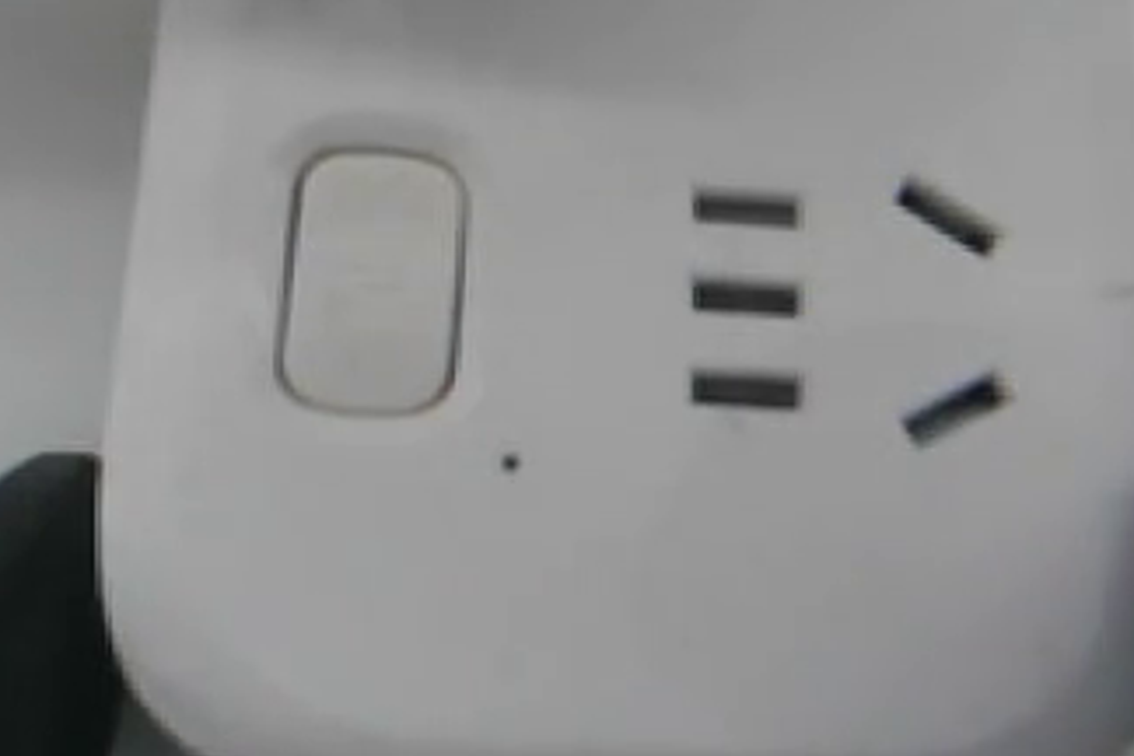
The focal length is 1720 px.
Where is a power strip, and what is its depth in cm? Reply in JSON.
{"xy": [638, 390], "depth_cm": 11.3}
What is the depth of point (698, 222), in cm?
11.8
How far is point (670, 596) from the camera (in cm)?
10.9
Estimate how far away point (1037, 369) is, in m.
0.118
